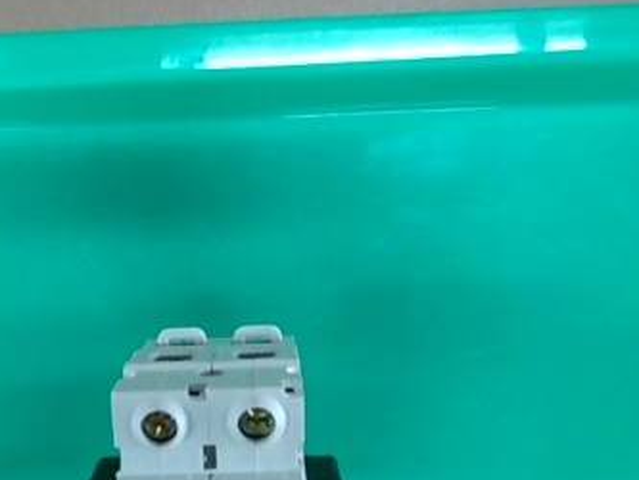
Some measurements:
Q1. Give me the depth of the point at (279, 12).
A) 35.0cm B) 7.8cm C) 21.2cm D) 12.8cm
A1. C

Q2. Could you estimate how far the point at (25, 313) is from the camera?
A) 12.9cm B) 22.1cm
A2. B

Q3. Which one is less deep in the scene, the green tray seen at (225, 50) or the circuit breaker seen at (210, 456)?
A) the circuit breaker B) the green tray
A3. A

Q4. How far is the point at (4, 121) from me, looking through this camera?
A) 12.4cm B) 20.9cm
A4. B

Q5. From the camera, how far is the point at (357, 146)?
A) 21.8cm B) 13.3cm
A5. A

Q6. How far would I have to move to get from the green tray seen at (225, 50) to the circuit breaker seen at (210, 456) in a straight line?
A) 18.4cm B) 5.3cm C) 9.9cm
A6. C

